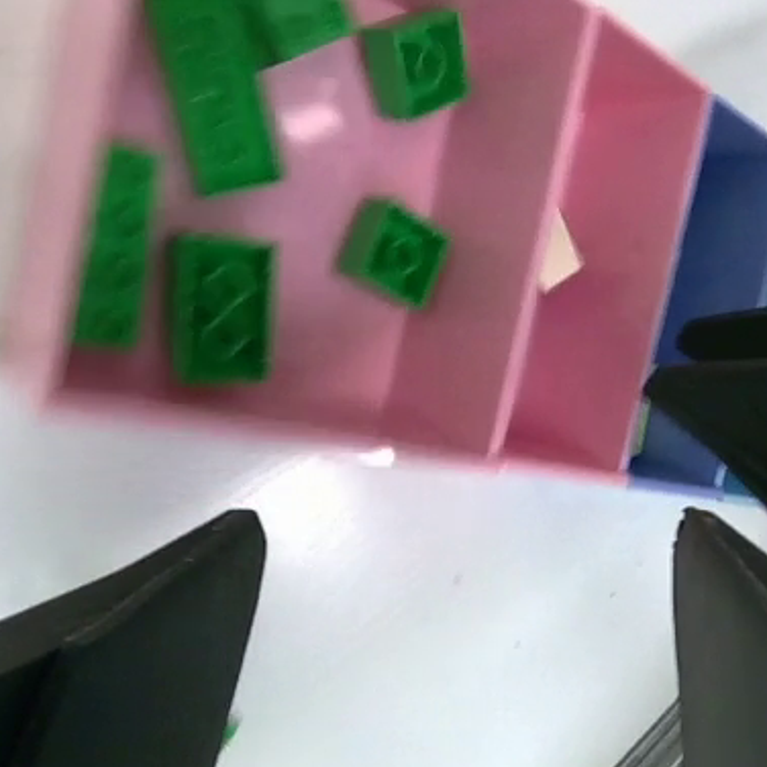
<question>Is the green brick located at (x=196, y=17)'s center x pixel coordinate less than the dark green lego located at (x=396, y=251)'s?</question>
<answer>yes</answer>
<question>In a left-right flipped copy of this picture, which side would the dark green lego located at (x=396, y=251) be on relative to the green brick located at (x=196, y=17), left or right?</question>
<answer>left</answer>
